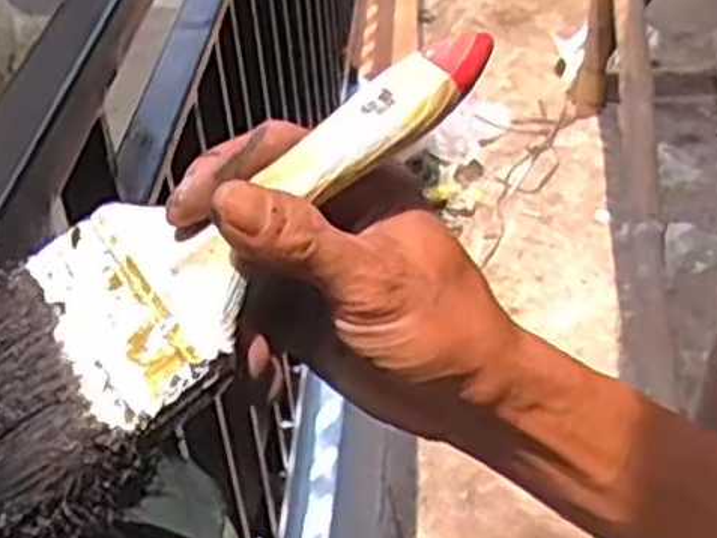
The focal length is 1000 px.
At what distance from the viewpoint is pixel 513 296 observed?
224.6cm

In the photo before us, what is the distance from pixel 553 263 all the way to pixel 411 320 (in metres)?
2.08

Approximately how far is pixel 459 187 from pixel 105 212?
7.302 ft

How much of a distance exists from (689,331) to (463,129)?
843mm

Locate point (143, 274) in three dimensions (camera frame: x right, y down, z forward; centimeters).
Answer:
(-6.7, 0.2, 31.4)

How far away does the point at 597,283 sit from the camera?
2.22m

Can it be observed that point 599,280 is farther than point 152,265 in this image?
Yes

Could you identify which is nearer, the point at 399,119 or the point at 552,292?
the point at 399,119

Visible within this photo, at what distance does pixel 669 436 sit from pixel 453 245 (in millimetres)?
119

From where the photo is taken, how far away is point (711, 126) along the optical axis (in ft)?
8.81

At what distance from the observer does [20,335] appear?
31.4 centimetres

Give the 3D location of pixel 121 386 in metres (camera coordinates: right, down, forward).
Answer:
(-0.067, 0.033, 0.286)

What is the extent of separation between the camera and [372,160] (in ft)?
1.04

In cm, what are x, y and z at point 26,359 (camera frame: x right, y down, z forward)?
(-10.0, 2.7, 30.7)

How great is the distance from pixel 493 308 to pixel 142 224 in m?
0.12

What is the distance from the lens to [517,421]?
13.87 inches

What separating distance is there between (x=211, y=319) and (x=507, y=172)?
2.41 meters

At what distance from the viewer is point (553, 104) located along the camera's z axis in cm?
287.8

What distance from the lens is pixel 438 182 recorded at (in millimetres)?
2538

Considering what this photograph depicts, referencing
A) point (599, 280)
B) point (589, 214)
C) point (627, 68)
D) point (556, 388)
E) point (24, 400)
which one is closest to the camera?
point (24, 400)

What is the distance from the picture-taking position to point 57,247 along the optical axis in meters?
0.34

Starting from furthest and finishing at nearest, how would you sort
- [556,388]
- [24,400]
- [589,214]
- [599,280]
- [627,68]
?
[589,214] → [599,280] → [627,68] → [556,388] → [24,400]

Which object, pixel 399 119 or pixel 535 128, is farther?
pixel 535 128
